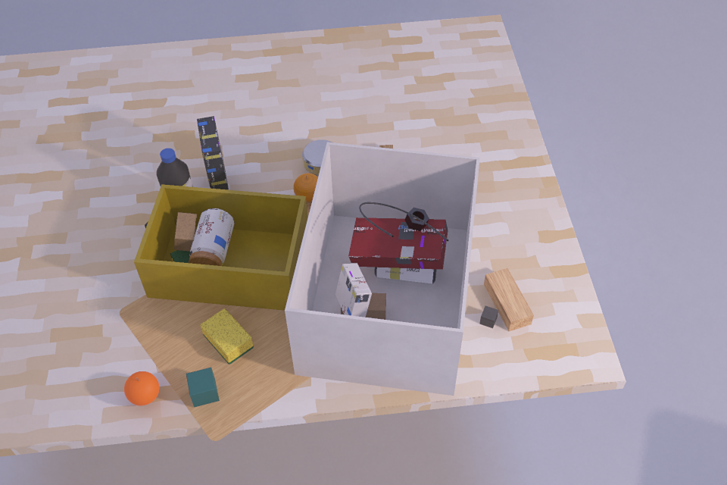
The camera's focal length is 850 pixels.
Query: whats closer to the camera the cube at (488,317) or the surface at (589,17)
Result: cube at (488,317)
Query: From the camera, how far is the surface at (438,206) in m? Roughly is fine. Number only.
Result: 1.8
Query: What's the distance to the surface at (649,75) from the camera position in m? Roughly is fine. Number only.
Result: 3.2
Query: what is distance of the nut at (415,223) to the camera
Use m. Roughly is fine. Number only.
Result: 1.6
